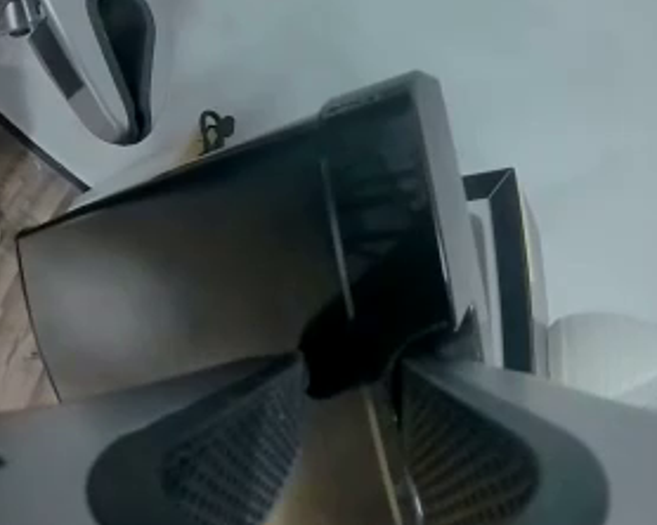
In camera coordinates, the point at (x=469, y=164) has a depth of 58.4cm.
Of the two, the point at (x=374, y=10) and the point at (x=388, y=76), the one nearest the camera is the point at (x=374, y=10).
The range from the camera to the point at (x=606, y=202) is 58.8cm.
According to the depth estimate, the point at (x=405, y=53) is 41.9cm from the camera.
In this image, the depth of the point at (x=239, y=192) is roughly 11.7cm.
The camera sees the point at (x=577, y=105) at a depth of 41.9cm.
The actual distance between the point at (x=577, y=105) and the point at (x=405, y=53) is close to 27.2cm.
